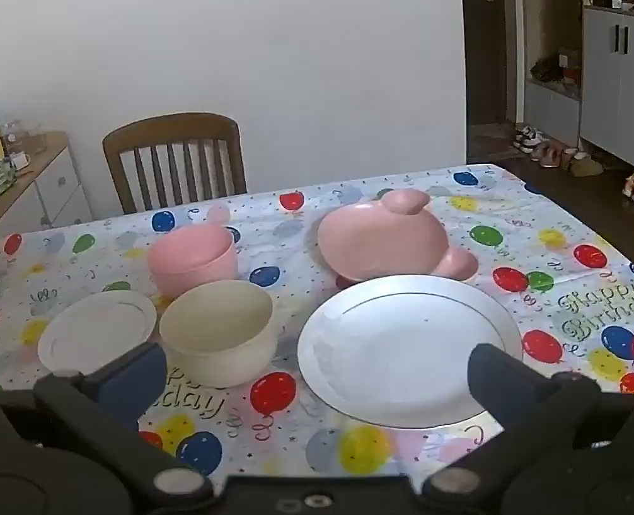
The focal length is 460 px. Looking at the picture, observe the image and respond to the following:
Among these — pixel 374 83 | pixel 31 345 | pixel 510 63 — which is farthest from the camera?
pixel 510 63

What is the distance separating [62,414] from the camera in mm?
70

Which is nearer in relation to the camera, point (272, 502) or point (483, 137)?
point (272, 502)

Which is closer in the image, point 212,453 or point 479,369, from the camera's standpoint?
point 479,369

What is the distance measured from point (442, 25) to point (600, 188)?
1.574 meters

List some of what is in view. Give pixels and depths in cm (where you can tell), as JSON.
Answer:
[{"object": "pink bowl", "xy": [193, 259]}, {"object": "large white plate", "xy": [408, 349], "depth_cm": 44.7}]

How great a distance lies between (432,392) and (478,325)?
0.093 meters

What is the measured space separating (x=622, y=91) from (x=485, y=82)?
119.8cm

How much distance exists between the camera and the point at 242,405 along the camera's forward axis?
413mm

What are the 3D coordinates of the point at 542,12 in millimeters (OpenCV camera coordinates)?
(1555, -1665, 2639)

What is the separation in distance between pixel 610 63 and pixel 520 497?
2728mm

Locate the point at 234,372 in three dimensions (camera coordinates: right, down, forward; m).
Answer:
(-0.074, 0.104, 0.412)

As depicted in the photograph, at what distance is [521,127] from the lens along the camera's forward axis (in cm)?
296.1

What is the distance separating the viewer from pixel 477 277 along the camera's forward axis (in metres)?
0.532

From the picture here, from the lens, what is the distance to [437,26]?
4.318ft

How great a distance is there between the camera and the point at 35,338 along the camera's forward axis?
0.513 meters

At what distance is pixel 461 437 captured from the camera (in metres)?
0.353

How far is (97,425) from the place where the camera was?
69mm
